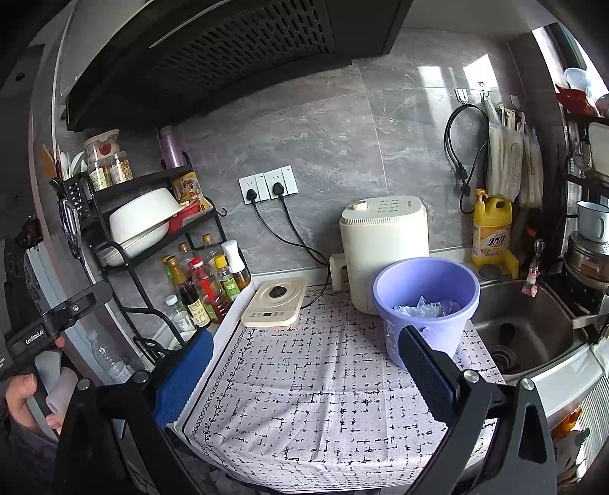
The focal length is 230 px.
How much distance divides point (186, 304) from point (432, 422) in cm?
69.6

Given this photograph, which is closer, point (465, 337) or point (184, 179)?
point (465, 337)

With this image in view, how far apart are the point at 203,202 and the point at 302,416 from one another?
0.68 m

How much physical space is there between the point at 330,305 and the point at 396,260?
26.0cm

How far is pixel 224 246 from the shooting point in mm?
721

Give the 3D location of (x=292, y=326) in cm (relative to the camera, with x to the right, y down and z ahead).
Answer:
(-3.2, 17.5, 61.2)

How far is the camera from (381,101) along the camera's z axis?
0.51 metres

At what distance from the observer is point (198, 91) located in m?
0.49

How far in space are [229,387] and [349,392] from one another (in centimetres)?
26.6

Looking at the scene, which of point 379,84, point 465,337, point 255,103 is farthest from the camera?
point 255,103

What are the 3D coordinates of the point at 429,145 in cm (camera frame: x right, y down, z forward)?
(35.5, -32.9, 53.9)

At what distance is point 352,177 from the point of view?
24.78 inches

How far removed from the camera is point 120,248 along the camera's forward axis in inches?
14.69

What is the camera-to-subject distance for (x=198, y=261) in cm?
63.3

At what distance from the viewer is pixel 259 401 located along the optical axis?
0.41m

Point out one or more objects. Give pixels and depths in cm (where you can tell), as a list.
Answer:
- black dish rack (130, 189)
- patterned cloth (324, 388): 40.6 cm
- purple plastic bin (426, 305)
- steel sink (529, 324)
- cream induction plate (274, 303): 68.2 cm
- cream air fryer (385, 244): 45.8 cm

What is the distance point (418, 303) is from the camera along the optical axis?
0.43 meters

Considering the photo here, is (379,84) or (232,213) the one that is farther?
(232,213)
